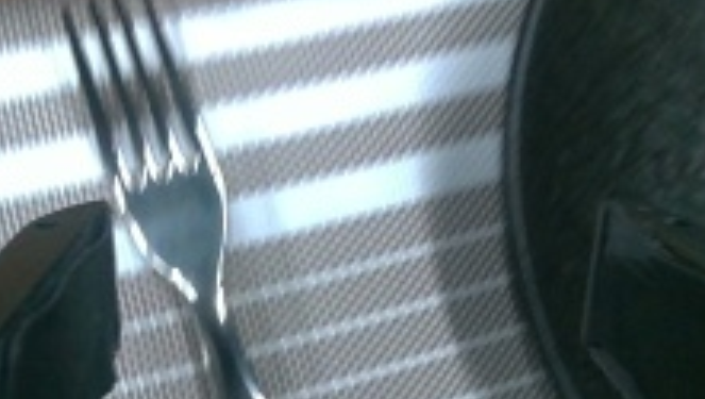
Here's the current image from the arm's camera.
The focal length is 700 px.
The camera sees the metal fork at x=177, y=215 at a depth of 0.158 metres.
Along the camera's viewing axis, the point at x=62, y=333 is 0.076 metres out.
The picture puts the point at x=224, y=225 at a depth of 0.161 metres.
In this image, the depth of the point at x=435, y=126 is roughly 0.175 metres.
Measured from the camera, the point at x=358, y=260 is 0.169 metres away.
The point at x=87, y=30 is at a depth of 0.156 metres.
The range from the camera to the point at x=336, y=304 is 0.167 metres.
